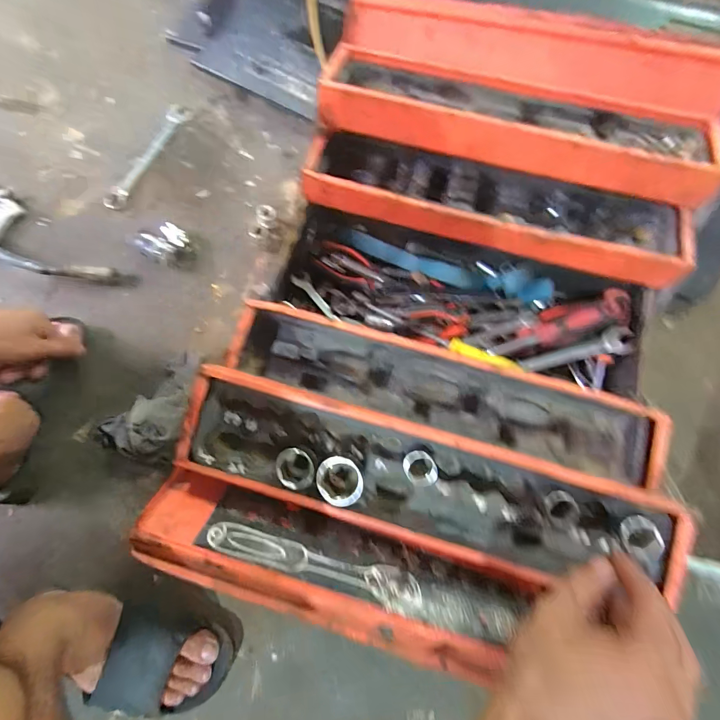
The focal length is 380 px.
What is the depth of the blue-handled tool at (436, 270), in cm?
52.4
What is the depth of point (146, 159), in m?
0.64
